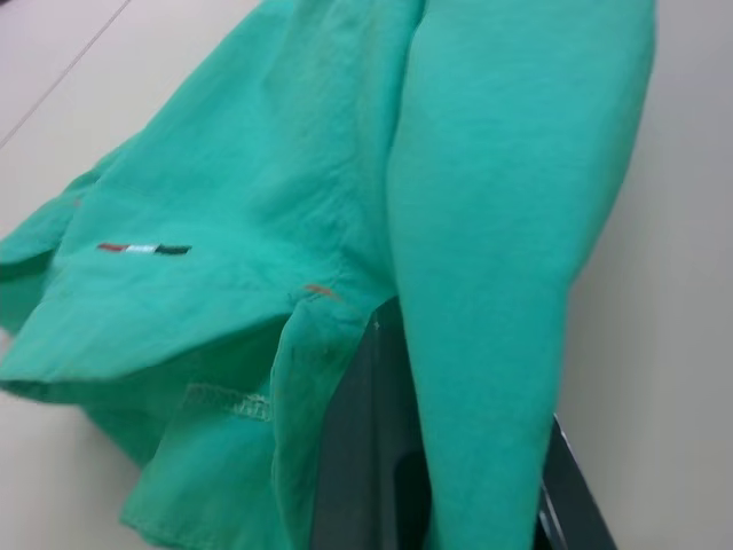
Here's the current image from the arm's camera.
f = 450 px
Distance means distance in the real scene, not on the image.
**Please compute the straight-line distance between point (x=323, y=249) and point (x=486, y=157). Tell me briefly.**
Just about 5.3 centimeters.

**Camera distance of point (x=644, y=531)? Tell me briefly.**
Somewhere near 10.4 centimeters.

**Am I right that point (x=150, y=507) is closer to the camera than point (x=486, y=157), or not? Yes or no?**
no

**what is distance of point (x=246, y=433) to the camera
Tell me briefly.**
Roughly 9.1 centimeters from the viewpoint.

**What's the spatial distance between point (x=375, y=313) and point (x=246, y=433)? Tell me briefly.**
Estimated: 4.2 centimeters.

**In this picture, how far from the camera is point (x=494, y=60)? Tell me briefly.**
Roughly 6.8 centimeters.

